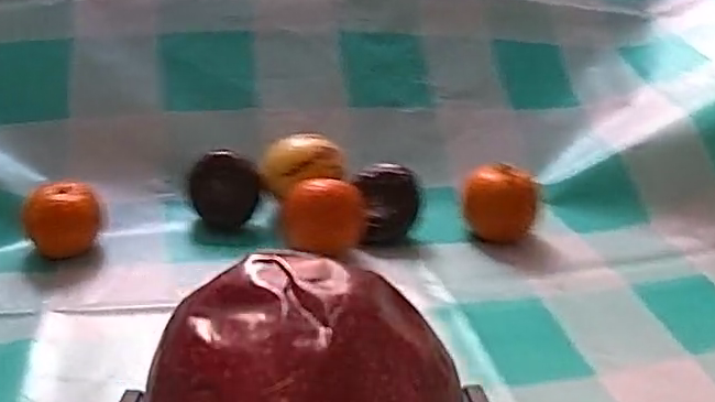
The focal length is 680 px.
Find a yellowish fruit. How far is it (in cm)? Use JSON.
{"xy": [303, 160], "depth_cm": 34.4}
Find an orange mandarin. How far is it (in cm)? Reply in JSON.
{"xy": [320, 212], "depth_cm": 31.7}
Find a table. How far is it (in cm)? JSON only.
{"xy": [696, 348], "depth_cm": 27.7}
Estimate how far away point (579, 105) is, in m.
0.438
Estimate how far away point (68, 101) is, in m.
0.378
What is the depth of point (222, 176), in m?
0.347
